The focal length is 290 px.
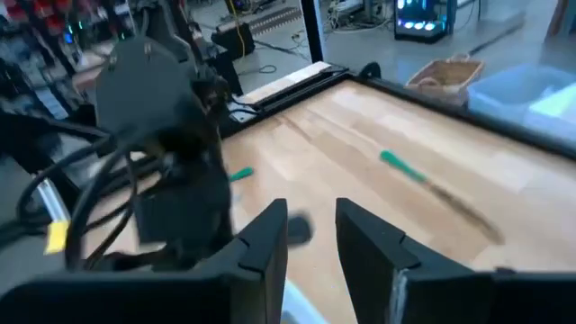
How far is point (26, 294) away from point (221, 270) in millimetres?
29

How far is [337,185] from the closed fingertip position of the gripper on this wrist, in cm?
40.5

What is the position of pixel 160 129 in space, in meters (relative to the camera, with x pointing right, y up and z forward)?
(-0.083, 0.022, 0.192)

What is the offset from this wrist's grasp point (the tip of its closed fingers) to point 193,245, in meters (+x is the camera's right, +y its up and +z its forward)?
(-0.079, -0.042, 0.104)

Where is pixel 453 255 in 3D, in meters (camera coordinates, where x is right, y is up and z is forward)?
(0.206, -0.116, 0.363)

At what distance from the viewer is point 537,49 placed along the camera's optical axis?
2491mm

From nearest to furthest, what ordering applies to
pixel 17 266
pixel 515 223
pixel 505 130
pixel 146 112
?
pixel 146 112, pixel 515 223, pixel 505 130, pixel 17 266

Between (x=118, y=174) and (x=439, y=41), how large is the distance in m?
3.444

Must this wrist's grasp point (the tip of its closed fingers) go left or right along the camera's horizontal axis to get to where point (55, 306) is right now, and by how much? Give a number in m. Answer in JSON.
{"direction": "left", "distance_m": 0.038}

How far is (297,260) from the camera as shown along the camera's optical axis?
0.411m

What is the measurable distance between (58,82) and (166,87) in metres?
2.006

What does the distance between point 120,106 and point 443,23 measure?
148.42 inches

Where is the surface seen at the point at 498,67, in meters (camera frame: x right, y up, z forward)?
(1.758, 0.794, 2.424)

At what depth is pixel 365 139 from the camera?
0.587 metres

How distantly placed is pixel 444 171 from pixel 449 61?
6.874 feet

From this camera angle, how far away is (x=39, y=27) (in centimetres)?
156.3

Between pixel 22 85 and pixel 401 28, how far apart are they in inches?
138.98

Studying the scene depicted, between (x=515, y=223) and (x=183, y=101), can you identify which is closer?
(x=183, y=101)

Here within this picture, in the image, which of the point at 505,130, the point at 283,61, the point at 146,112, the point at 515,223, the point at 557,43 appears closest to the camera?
the point at 146,112

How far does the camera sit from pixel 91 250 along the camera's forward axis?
1.744 ft

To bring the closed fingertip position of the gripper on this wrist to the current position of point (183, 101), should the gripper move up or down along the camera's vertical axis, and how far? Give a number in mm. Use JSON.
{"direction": "up", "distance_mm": 59}

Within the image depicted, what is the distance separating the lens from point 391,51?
3.223 metres

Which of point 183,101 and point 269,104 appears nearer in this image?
point 183,101

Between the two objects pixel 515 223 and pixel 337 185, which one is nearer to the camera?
pixel 515 223

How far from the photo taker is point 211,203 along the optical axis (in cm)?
21.1

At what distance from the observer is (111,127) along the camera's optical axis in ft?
0.611

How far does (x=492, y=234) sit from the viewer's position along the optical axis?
37.1cm
